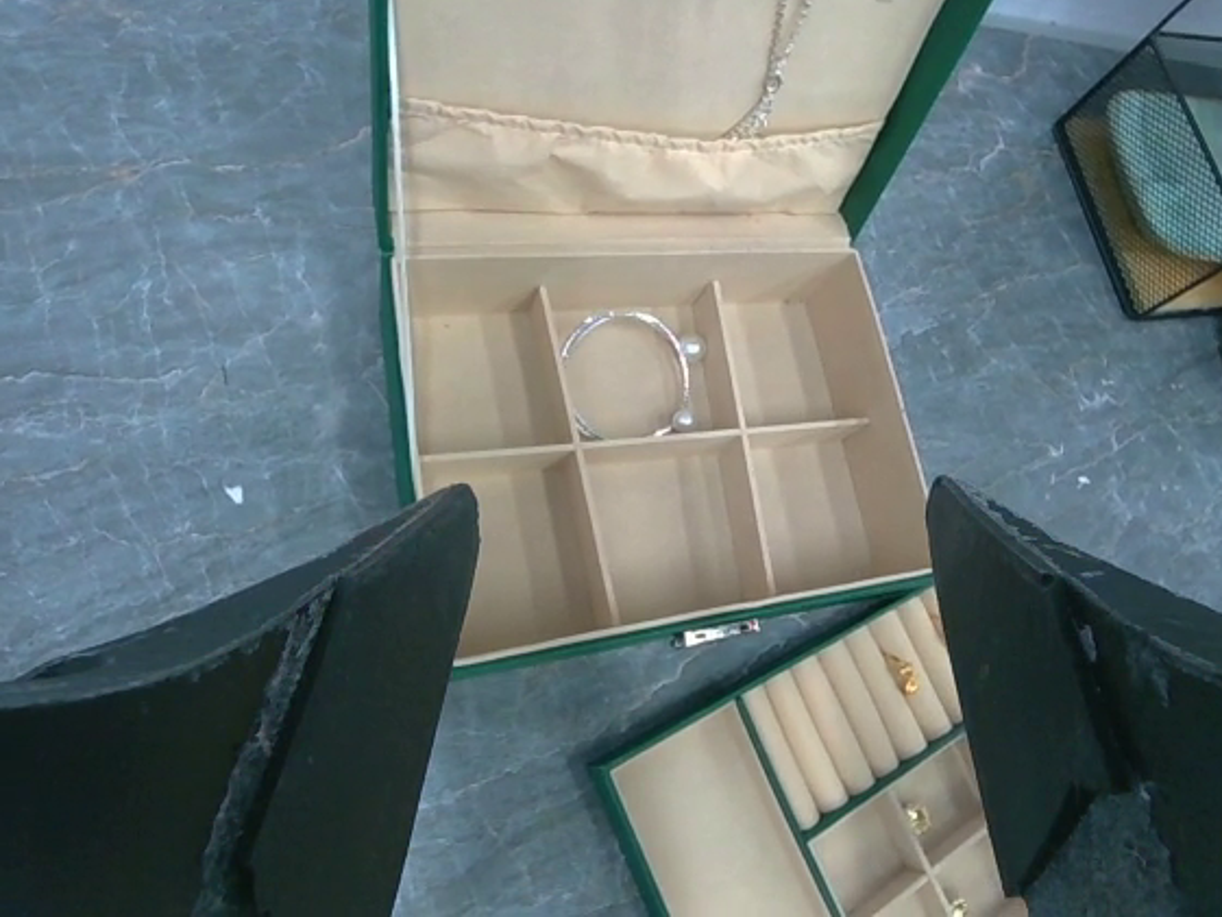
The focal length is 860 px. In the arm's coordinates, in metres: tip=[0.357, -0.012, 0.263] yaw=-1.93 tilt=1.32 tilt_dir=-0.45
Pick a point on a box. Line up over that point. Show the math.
Box: at (656, 83)
Where the gripper would land: (540, 651)
Error right in the image ≈ 0.020 m
Error up in the image ≈ 0.212 m
Image right, in the arm's axes = (cos(yaw), sin(yaw)) = (cos(-1.93), sin(-1.93)) = (-0.352, -0.936)
Image up, in the arm's axes = (-sin(yaw), cos(yaw)) = (0.936, -0.352)
Move = error right × image right + error up × image up = 0.020 × (-0.352, -0.936) + 0.212 × (0.936, -0.352) = (0.191, -0.093) m
Target = tip + move = (0.357, -0.012) + (0.191, -0.093) = (0.548, -0.105) m
Distance to move = √(0.191² + (-0.093)²) = 0.212 m
Already lined up (within 0.02 m)? 0.212 ≥ 0.02, so no
